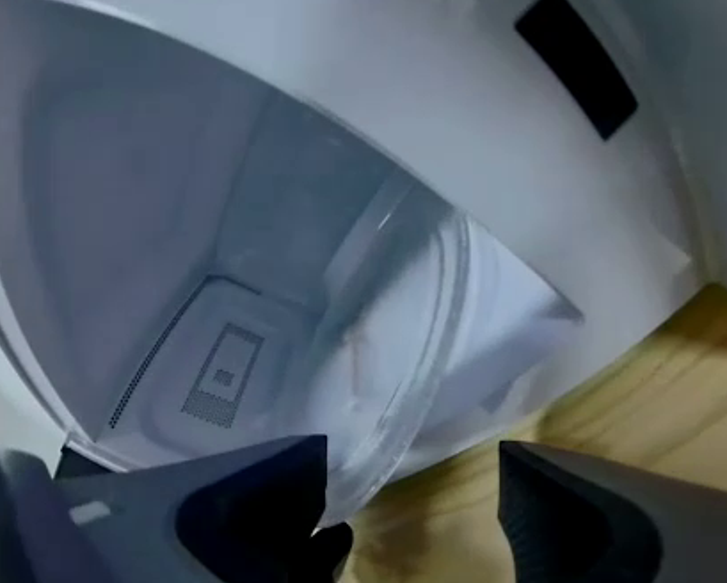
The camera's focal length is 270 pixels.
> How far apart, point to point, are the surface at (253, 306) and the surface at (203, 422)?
Just about 6.8 in.
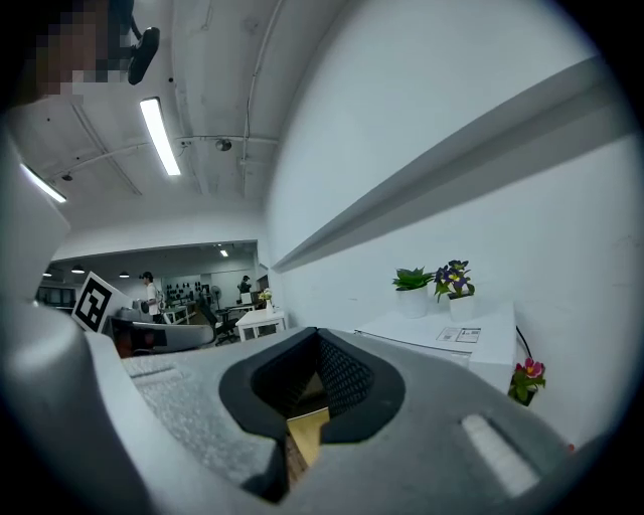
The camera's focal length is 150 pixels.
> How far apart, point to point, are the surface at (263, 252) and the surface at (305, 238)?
Just about 90.9 in.
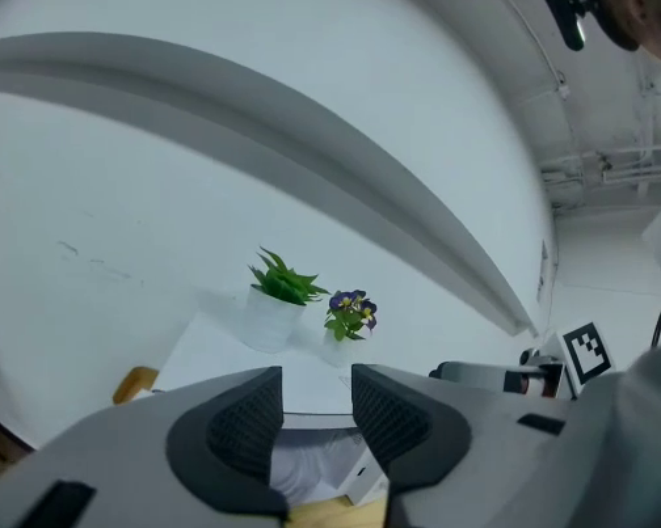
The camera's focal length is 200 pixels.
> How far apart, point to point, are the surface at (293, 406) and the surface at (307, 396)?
Just about 1.5 in.
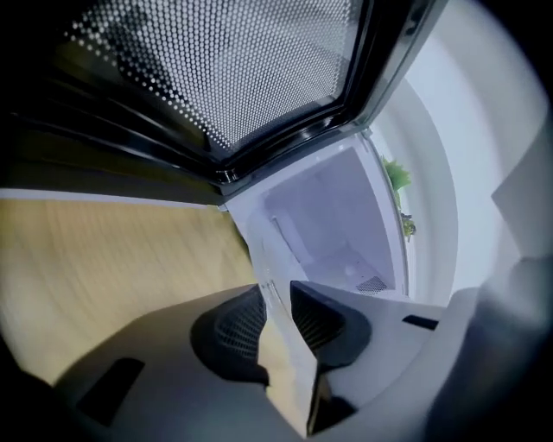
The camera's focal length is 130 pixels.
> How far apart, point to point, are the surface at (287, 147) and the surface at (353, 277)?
Just about 13.4 in.
